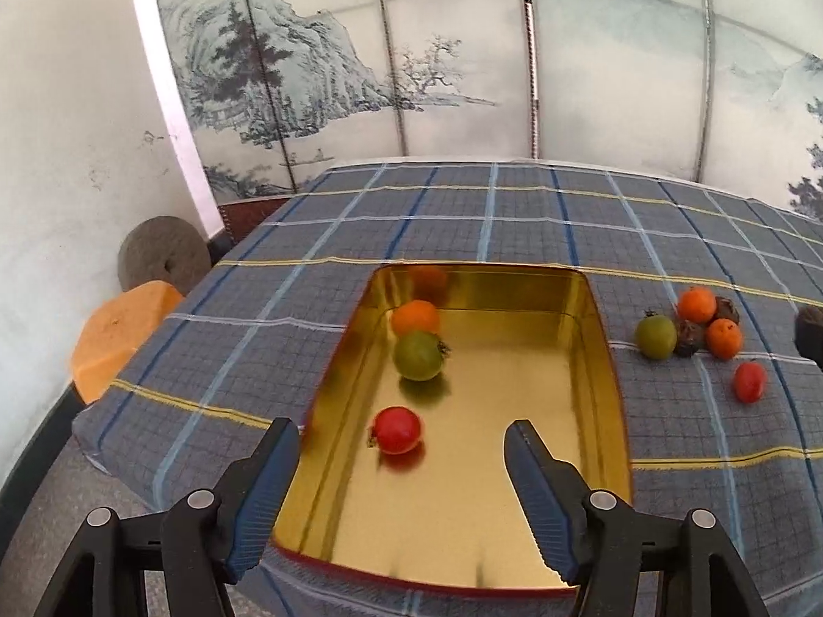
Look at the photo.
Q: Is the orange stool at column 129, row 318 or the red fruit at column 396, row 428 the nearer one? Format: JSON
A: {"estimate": "red fruit"}
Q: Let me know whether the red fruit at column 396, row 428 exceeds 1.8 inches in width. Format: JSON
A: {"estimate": false}
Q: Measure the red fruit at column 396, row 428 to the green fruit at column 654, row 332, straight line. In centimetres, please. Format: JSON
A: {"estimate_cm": 20.7}
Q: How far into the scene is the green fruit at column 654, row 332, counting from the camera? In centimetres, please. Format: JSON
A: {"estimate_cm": 24.1}
